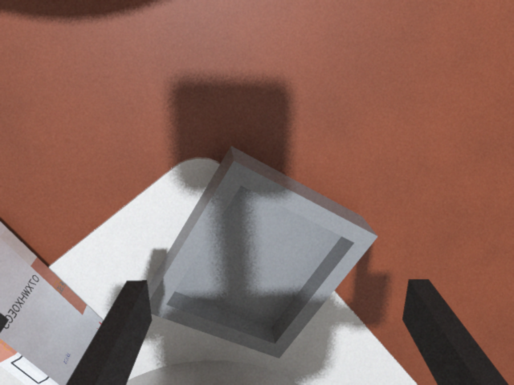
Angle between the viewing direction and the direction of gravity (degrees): 26
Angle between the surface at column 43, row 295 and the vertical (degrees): 0
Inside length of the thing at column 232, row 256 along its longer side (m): 0.069
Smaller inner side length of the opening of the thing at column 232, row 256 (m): 0.061
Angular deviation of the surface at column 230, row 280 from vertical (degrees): 90
